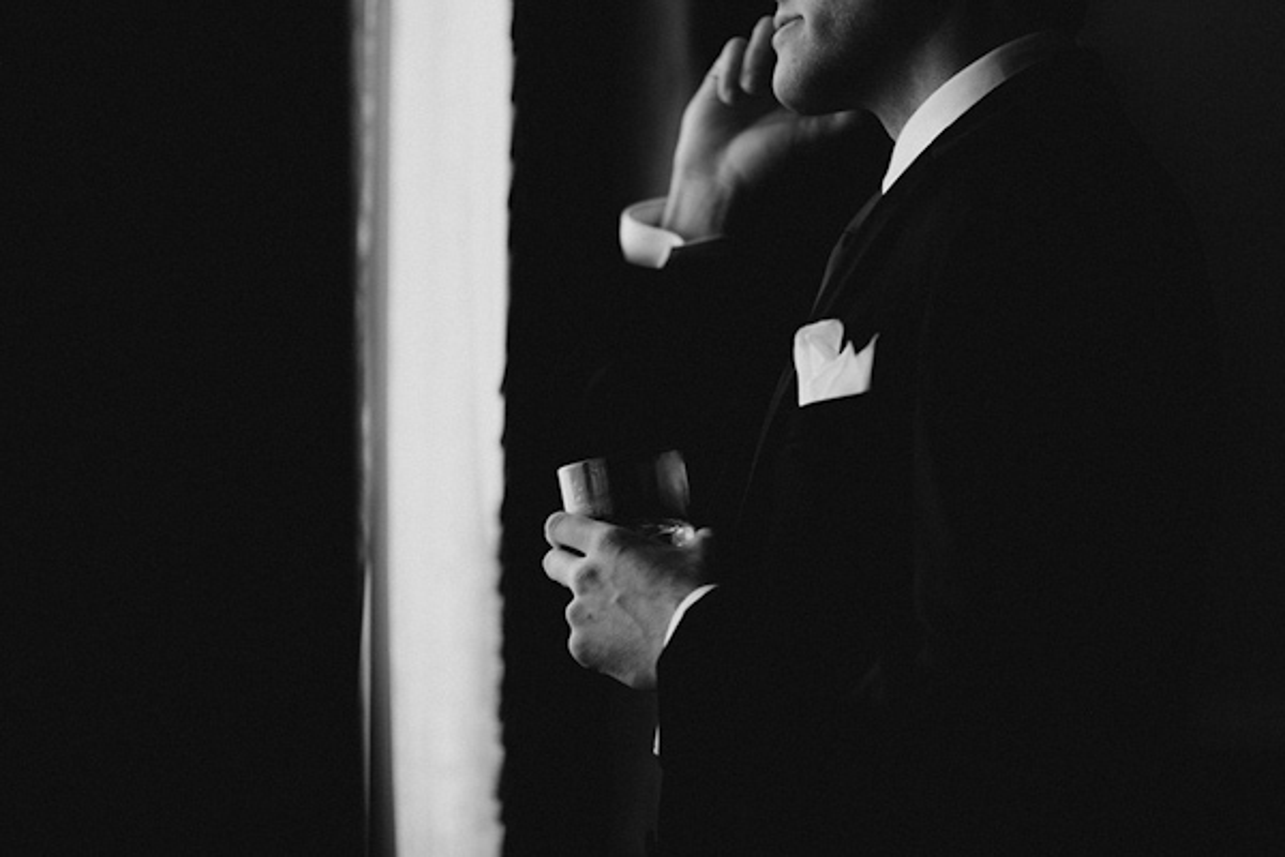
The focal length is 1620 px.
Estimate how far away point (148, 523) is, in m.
1.02
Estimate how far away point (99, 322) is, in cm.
100.2
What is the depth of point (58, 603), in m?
0.98
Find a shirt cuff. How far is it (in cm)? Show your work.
Location: (652, 236)
Endpoints: (622, 223), (716, 241)
Size in pixels = √((716 − 622)² + (241 − 223)²) = 96 px
Real size ≈ 7.5 cm
Depth = focal length × real size ÷ size in pixels = 1620 × 7.5 ÷ 96 = 126.6 cm
